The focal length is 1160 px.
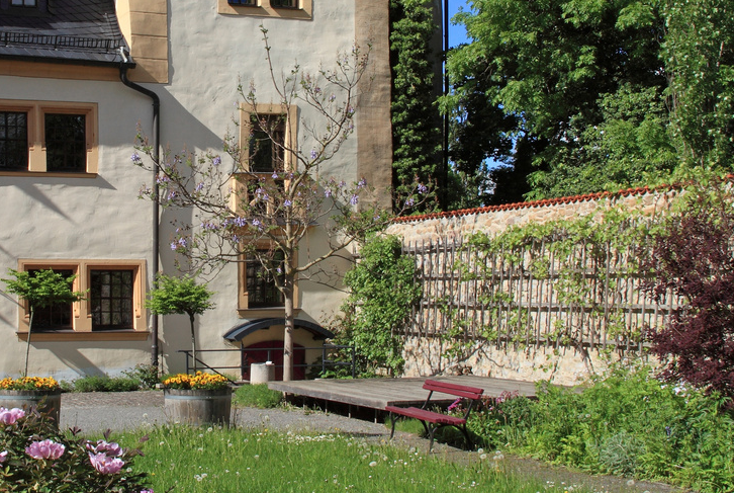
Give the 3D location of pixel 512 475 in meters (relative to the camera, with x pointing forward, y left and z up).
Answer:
(10.81, -1.25, -2.00)

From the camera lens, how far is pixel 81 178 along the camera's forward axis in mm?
21038

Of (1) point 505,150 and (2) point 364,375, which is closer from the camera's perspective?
(2) point 364,375

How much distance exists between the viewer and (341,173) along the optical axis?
2317 centimetres

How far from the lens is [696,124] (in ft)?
71.6

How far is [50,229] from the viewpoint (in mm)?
20856

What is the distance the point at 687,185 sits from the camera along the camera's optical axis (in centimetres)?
1386

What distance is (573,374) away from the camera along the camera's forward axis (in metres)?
16.1

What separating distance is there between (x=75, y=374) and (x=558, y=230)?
371 inches

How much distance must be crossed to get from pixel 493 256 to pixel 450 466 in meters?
7.47

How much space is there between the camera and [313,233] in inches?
902

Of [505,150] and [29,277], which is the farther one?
[505,150]

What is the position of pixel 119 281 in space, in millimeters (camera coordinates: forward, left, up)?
(21570, 4609, -680)

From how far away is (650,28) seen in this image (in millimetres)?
24641

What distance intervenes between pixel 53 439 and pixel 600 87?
67.8 feet

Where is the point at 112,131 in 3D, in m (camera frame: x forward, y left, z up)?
(21.35, 4.74, 2.13)

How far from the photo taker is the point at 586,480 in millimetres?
11235

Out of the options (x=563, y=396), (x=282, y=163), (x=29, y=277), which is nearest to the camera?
(x=563, y=396)

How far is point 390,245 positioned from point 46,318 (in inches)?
251

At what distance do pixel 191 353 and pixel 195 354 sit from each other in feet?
0.28

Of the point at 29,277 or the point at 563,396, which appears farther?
the point at 29,277

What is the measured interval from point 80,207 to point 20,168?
130 cm

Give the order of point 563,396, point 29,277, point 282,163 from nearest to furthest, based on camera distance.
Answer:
1. point 563,396
2. point 29,277
3. point 282,163
